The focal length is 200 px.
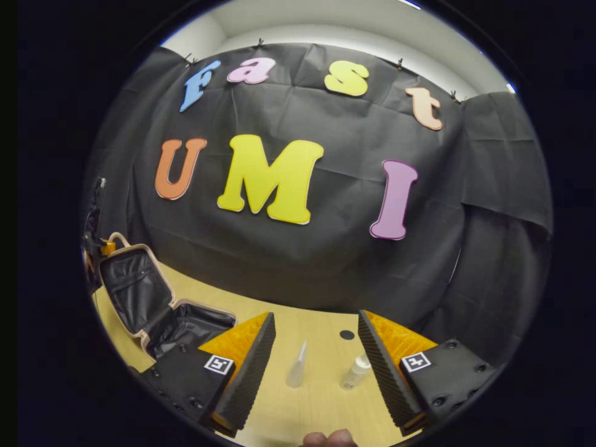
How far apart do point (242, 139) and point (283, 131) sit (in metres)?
0.163

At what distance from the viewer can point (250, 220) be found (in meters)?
0.740

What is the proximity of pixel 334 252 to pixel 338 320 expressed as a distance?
31.5 centimetres

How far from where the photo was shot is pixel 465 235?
0.747 m

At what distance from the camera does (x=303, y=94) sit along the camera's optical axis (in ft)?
2.163

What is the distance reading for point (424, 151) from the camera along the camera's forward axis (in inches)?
25.69

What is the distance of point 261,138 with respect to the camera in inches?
28.06

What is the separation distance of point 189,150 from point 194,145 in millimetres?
33

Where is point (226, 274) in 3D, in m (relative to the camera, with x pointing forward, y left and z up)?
(0.797, 0.302, -0.236)

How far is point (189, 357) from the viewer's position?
0.061 metres

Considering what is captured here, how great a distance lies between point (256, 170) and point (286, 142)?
16.0 cm

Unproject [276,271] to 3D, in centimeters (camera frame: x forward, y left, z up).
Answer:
(76.3, 8.4, -20.7)

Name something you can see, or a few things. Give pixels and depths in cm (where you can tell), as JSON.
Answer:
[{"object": "small pump bottle", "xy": [356, 370], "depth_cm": 31.9}, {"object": "suitcase", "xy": [157, 307]}, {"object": "white tube", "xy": [296, 365], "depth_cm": 31.2}]

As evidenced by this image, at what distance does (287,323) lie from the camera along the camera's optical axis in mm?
649

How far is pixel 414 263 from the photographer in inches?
29.34
